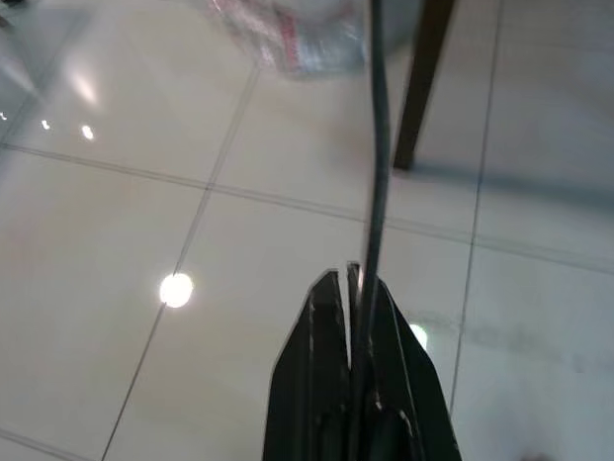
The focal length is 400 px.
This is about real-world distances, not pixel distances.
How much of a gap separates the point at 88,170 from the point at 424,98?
809 mm

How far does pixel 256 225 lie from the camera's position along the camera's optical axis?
0.796m

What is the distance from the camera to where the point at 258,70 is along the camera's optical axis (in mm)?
995

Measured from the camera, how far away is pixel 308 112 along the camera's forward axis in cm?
88.3

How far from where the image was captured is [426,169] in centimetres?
76.8

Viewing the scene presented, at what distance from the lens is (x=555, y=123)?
2.595 ft

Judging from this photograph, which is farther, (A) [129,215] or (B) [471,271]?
(A) [129,215]

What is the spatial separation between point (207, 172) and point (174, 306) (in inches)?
11.51

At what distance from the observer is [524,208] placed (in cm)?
73.2

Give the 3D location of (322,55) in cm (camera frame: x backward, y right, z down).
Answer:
(-97.0, 3.8, -42.0)

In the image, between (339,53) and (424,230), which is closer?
(424,230)

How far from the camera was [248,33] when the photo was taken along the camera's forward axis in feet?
3.312

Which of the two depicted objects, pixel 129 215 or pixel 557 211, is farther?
pixel 129 215

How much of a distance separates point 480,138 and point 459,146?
0.144 feet

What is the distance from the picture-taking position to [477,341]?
0.626 metres

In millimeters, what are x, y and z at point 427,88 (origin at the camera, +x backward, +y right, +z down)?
(-614, 184, -217)

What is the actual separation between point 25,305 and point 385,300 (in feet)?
3.389
